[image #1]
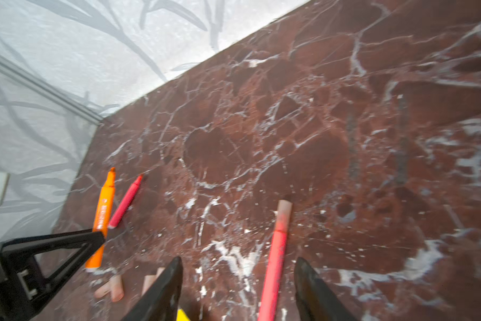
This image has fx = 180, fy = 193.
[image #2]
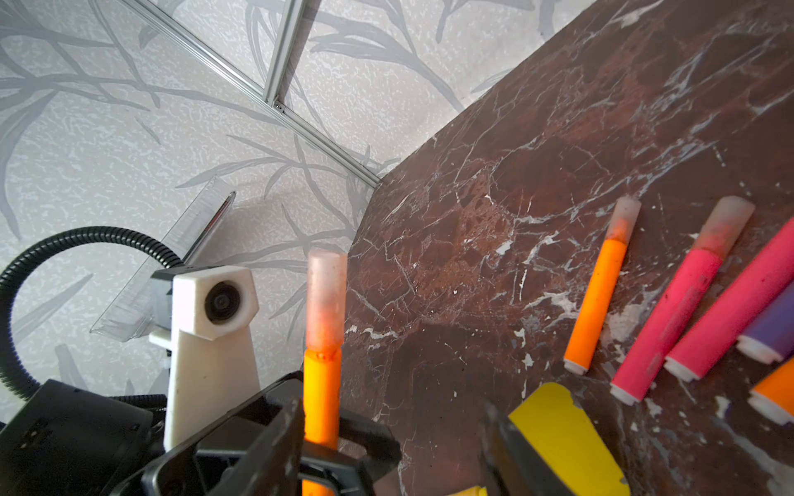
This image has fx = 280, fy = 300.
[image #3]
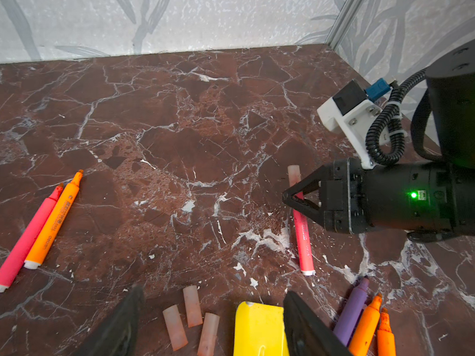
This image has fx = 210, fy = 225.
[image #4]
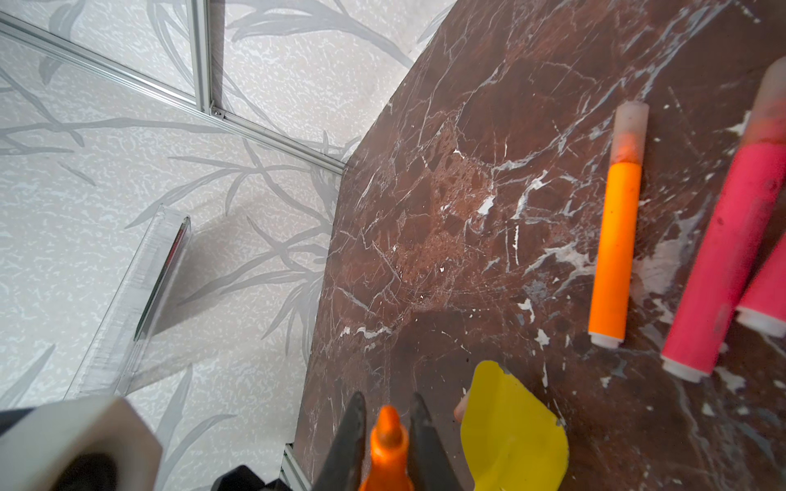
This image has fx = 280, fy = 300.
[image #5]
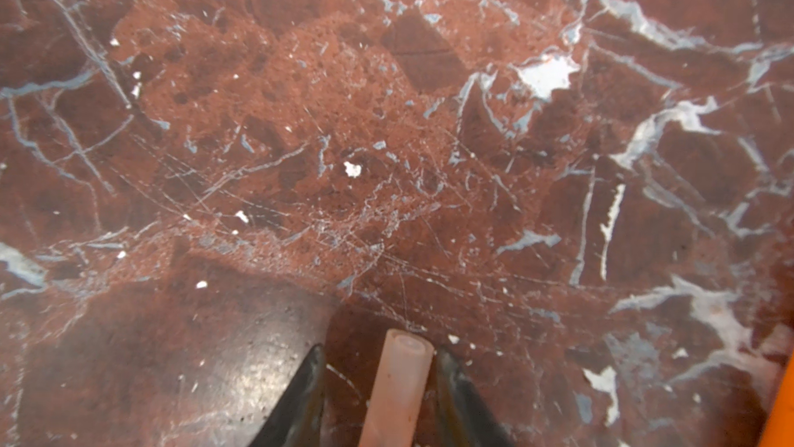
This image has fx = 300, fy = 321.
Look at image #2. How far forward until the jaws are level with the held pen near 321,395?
0.5in
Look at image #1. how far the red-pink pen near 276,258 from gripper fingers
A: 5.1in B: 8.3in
A
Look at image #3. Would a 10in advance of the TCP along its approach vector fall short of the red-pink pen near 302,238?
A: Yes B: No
B
